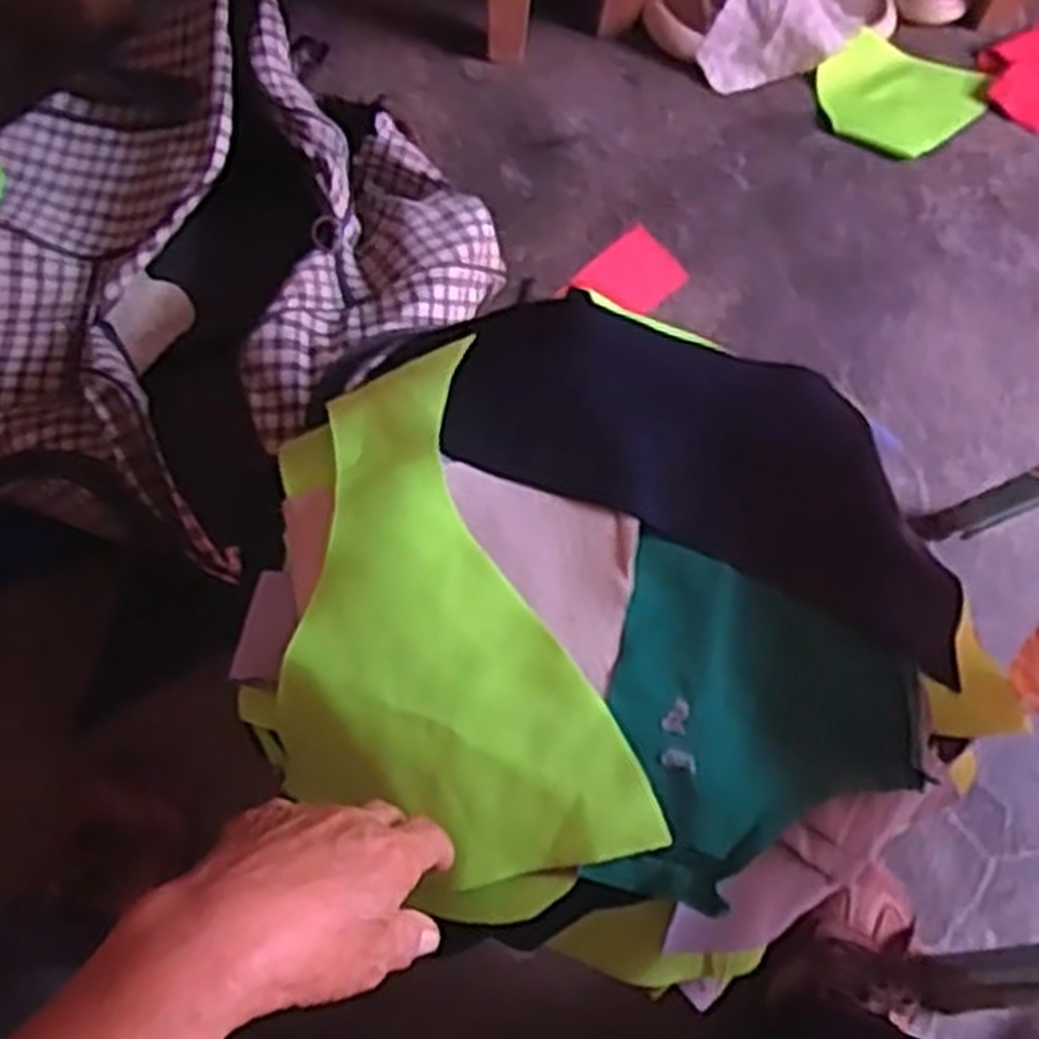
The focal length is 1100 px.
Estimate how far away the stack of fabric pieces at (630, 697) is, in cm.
52.7
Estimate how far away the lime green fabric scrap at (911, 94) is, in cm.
93.3
